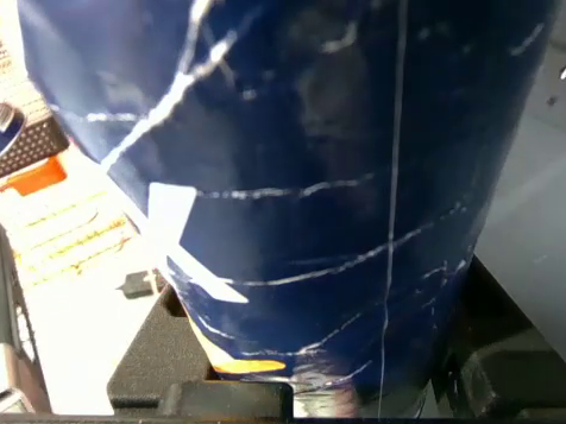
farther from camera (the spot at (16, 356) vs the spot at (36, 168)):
the spot at (36, 168)
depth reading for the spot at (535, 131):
31 centimetres
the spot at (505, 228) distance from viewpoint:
26 centimetres
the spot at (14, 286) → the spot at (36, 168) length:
27 centimetres
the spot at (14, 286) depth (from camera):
44 centimetres
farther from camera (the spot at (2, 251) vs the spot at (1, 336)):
the spot at (2, 251)
